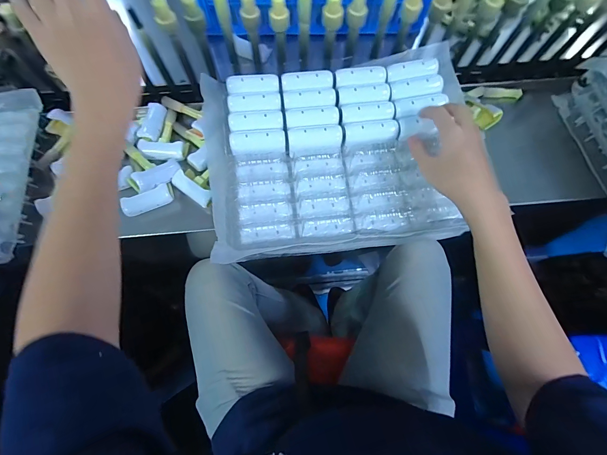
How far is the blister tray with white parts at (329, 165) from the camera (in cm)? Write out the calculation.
Edge pixels: (203, 130), (464, 101)
Actual size: about 38.3 cm
Size in pixels = sqrt((464 - 203)^2 + (130 - 101)^2) = 263 px
Focal length: about 310 px
Depth = focal length * actual size / size in pixels = 310 * 38.3 / 263 = 45.1 cm
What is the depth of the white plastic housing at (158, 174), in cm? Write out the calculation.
Edge pixels: (131, 184), (180, 167)
Actual size: about 8.4 cm
Size in pixels = sqrt((180 - 131)^2 + (184 - 167)^2) = 52 px
Depth = focal length * actual size / size in pixels = 310 * 8.4 / 52 = 50.1 cm
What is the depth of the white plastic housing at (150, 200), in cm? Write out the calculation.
Edge pixels: (121, 209), (172, 191)
Actual size: about 8.9 cm
Size in pixels = sqrt((172 - 121)^2 + (209 - 191)^2) = 54 px
Depth = focal length * actual size / size in pixels = 310 * 8.9 / 54 = 51.1 cm
